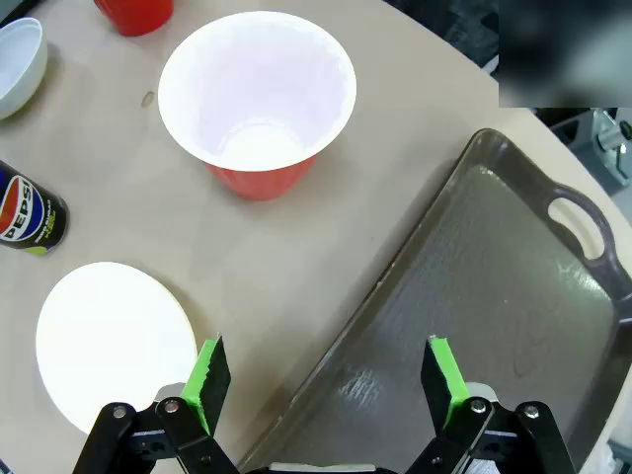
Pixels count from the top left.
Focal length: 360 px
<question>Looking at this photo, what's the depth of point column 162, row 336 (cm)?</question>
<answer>20.0</answer>
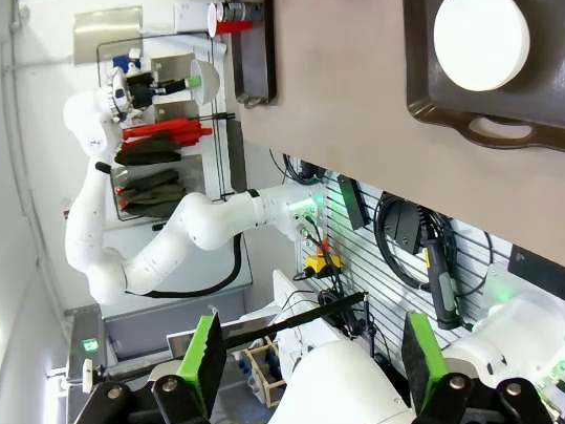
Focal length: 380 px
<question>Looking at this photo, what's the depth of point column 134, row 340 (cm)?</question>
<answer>455.6</answer>
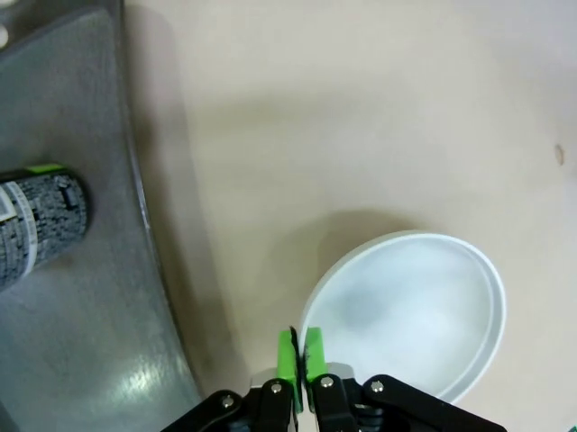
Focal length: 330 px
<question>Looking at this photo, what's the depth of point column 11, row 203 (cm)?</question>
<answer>9.7</answer>
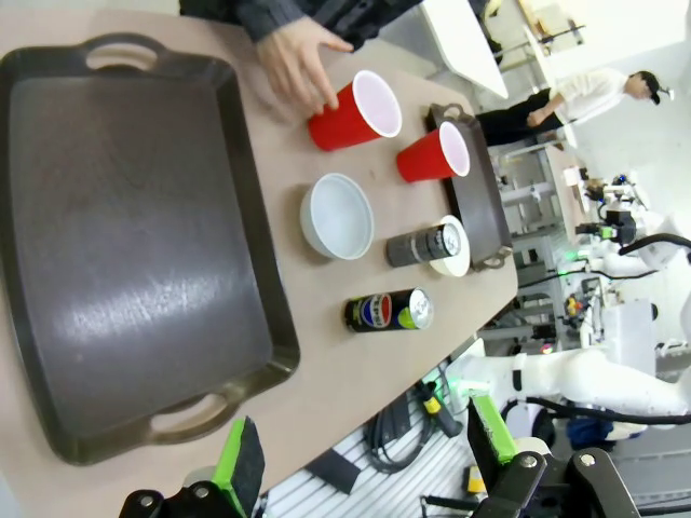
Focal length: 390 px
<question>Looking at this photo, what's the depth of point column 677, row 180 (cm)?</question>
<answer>269.3</answer>
